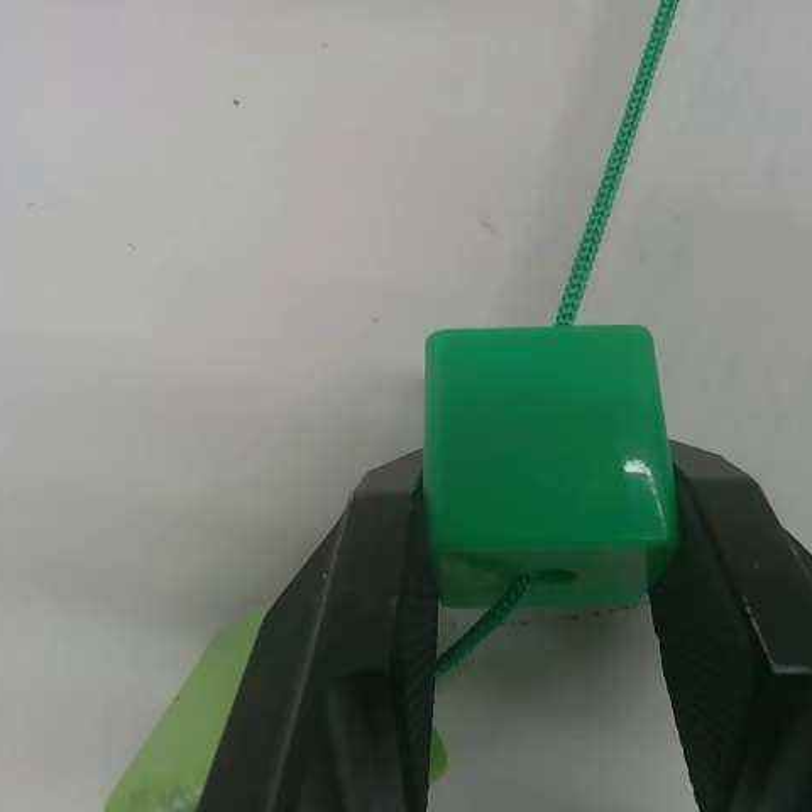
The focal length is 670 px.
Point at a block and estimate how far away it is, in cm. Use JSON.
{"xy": [548, 455], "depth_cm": 7.5}
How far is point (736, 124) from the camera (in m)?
0.12
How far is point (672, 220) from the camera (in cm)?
11.4
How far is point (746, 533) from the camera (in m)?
0.07
